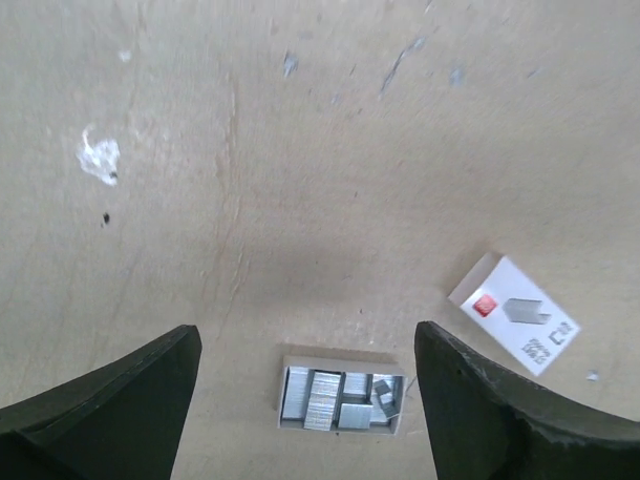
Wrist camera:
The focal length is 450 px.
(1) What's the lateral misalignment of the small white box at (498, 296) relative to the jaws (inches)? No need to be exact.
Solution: right by 3 inches
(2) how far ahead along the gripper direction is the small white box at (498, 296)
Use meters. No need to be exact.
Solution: 0.04 meters
